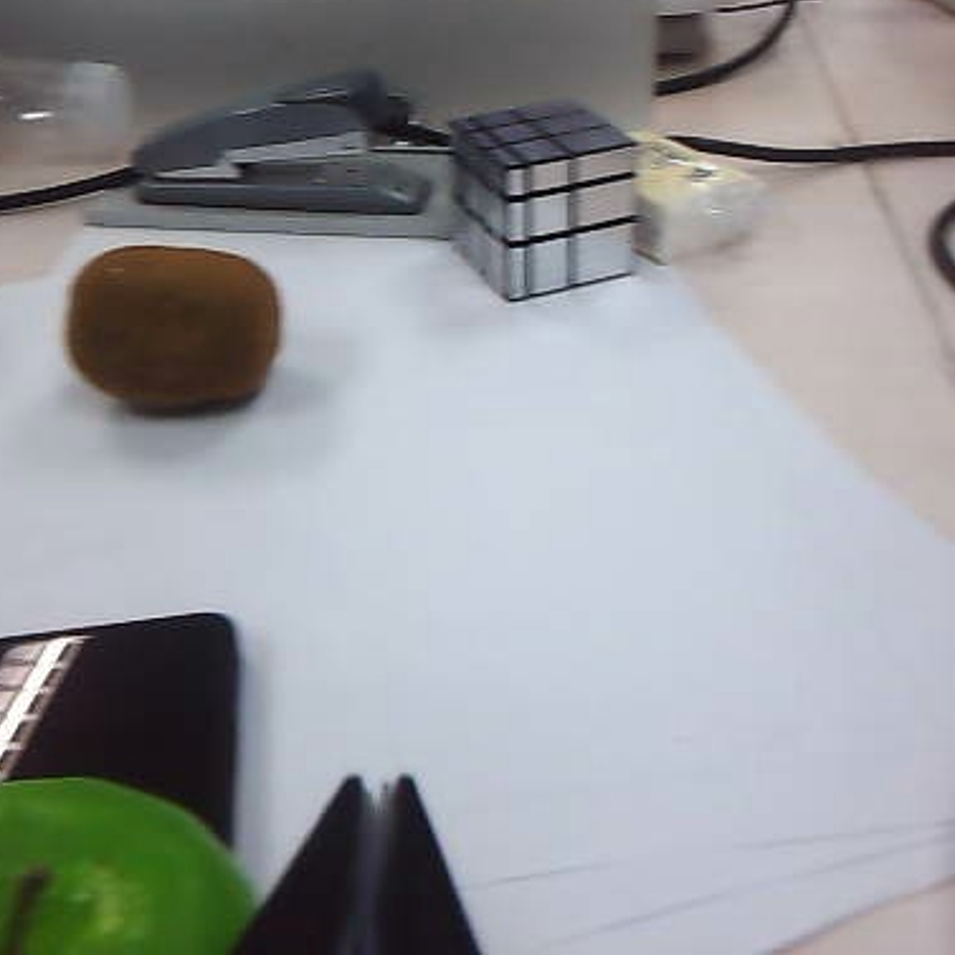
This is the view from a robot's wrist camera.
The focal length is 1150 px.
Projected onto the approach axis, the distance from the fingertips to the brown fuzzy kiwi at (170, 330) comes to 25.1 centimeters.
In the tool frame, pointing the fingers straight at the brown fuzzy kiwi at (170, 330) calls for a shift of 9.6 centimeters to the left and 10.6 centimeters down.
